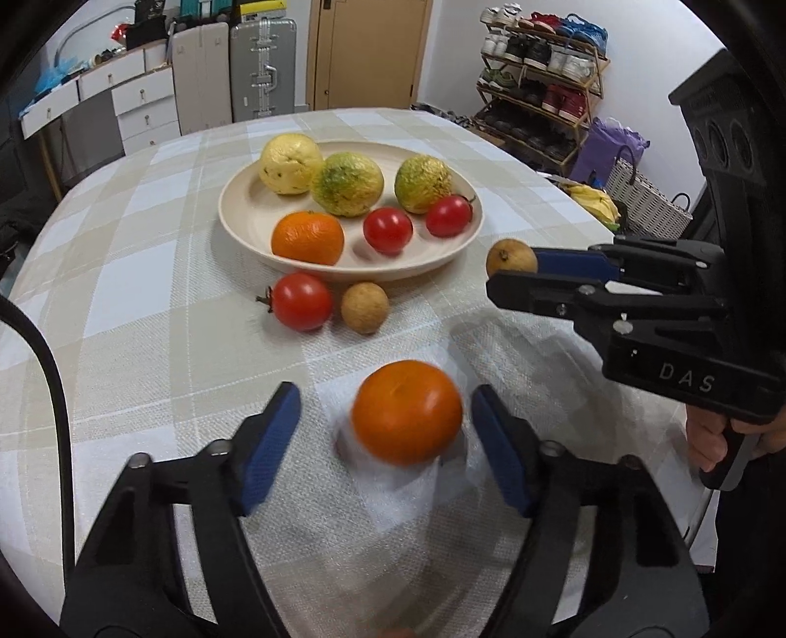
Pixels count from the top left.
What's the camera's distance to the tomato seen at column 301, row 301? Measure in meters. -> 0.136 m
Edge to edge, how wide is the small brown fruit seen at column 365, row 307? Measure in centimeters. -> 2.5 cm
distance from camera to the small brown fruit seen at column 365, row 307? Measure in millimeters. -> 142 mm
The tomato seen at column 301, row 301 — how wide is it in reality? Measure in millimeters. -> 31 mm
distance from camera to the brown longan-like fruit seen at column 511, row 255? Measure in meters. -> 0.134 m
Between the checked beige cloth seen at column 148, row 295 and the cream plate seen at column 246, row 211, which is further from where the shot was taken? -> The cream plate
